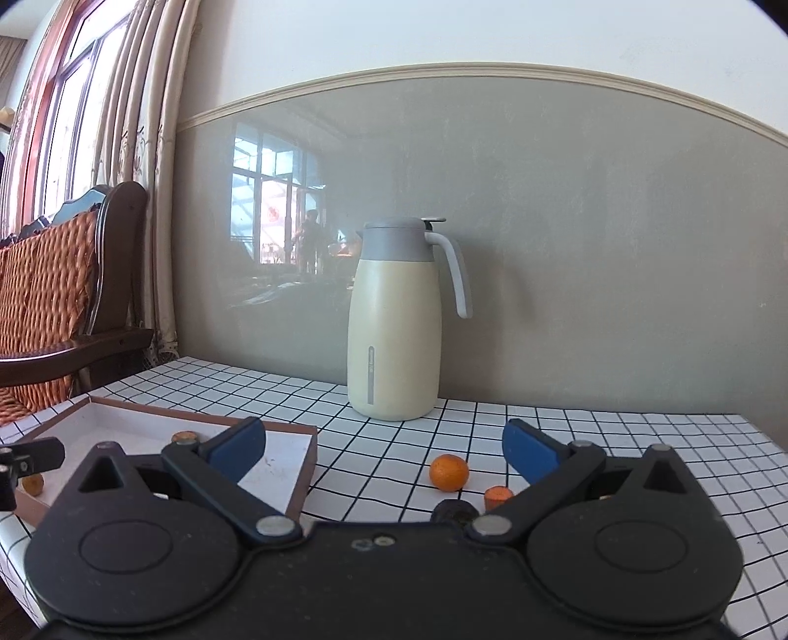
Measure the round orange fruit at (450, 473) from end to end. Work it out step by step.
Actual span ≈ 3.8 cm
Opposite edges: (429, 473), (469, 473)
Apparent span = 469 - 429 = 40 px
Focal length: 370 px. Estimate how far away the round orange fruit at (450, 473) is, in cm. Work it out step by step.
Depth = focal length × actual span / apparent span = 370 × 3.8 / 40 = 35.1 cm
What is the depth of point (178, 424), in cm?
37.9
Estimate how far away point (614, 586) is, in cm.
3.6
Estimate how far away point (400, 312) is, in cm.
46.6
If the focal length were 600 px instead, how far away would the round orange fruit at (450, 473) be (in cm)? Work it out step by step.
Depth = focal length × actual span / apparent span = 600 × 3.8 / 40 = 57.0 cm
